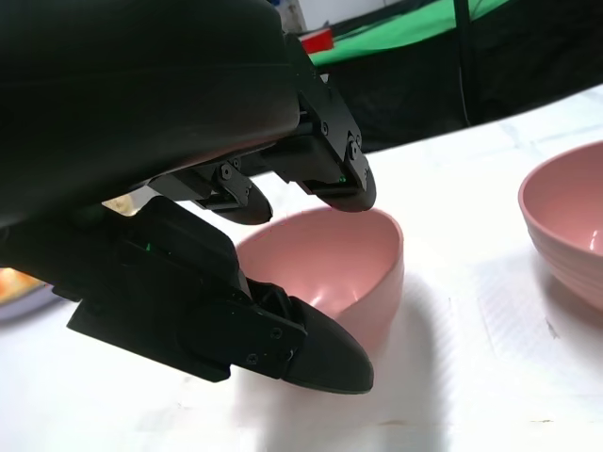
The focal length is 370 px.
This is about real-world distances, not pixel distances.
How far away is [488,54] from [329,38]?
0.309 m

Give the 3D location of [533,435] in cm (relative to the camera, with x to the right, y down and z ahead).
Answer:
(8.9, 8.2, 14.4)

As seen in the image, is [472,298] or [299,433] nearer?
[299,433]

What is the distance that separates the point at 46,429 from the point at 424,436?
0.715 feet

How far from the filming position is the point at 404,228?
12.03 inches

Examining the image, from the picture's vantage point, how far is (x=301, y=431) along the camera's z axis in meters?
0.174

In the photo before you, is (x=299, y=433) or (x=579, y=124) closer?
(x=299, y=433)

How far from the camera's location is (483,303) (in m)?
0.210

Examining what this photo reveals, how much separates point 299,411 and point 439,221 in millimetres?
185

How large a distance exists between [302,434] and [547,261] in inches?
5.48

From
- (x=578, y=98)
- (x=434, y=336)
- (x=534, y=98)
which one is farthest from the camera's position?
(x=534, y=98)

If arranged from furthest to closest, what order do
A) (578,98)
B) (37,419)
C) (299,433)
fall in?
(578,98)
(37,419)
(299,433)

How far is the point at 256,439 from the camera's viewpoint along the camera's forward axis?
0.178 metres

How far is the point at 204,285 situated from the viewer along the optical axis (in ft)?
0.298

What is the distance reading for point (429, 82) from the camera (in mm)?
705

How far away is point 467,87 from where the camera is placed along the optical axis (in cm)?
69.0

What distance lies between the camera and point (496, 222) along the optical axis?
0.274m

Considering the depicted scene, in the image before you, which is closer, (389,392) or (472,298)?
(389,392)

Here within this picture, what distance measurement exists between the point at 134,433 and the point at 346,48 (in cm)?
70.0

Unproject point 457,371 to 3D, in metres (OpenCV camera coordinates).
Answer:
(0.072, 0.070, 0.178)

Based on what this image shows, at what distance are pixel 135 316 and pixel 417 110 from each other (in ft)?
2.447

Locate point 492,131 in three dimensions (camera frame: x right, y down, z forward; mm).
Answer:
(213, -109, 425)

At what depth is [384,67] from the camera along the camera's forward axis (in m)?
0.710
